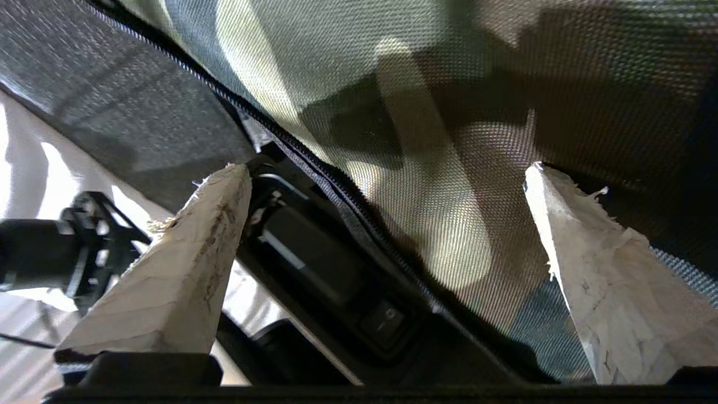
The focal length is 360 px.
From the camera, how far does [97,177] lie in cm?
65.8

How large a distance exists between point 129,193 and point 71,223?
0.169 meters

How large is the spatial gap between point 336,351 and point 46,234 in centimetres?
48.3

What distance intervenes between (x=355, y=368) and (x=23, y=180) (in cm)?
65.2

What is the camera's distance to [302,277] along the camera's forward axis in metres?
0.252

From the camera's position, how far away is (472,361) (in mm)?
223

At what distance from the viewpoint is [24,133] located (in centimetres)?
54.2

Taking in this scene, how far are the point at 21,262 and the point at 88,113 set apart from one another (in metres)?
0.225

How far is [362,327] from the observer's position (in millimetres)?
233

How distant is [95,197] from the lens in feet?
1.834

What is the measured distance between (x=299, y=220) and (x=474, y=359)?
0.151 m

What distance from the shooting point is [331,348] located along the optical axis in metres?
0.229

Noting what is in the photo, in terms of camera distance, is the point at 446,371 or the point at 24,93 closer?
the point at 446,371

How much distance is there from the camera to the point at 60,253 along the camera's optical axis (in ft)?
1.587

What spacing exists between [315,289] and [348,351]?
0.150 ft

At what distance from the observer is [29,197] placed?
585mm

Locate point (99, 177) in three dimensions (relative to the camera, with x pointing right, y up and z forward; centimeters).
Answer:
(-48.2, 5.0, 66.0)

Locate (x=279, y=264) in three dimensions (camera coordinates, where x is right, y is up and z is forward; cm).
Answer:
(-5.9, -4.3, 26.2)

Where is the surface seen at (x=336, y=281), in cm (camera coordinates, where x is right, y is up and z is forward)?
(-1.7, -5.2, 24.4)
